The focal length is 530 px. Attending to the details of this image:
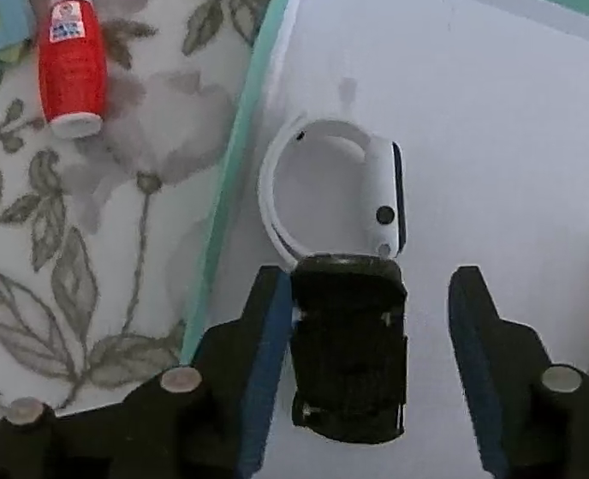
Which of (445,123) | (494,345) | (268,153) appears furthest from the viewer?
(445,123)

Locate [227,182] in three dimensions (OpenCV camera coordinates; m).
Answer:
(-0.021, -0.017, 0.166)

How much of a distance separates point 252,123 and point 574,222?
0.14 metres

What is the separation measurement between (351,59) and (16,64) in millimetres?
143

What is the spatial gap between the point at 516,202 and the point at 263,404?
150mm

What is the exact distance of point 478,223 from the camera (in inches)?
7.67

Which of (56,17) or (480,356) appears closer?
(480,356)

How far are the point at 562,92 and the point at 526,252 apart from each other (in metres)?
0.08

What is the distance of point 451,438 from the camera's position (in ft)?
0.60

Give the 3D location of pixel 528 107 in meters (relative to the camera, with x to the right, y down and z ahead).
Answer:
(0.099, -0.054, 0.202)

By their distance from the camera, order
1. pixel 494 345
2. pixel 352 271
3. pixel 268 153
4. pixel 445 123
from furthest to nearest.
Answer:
pixel 445 123 → pixel 268 153 → pixel 352 271 → pixel 494 345

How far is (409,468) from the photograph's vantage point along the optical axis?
7.14 inches

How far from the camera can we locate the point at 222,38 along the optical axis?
200 mm

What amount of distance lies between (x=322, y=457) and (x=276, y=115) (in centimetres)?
12.8

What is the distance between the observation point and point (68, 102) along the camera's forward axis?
0.17 meters

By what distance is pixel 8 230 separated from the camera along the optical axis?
0.606ft

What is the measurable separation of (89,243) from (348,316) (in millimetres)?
102

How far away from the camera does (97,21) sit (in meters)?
0.19

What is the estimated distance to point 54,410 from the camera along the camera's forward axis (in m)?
0.18

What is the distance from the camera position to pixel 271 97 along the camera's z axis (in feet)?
0.64

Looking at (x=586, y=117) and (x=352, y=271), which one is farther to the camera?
(x=586, y=117)

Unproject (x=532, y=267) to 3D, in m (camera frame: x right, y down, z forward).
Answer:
(0.093, 0.014, 0.194)

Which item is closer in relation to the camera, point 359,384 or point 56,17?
point 359,384
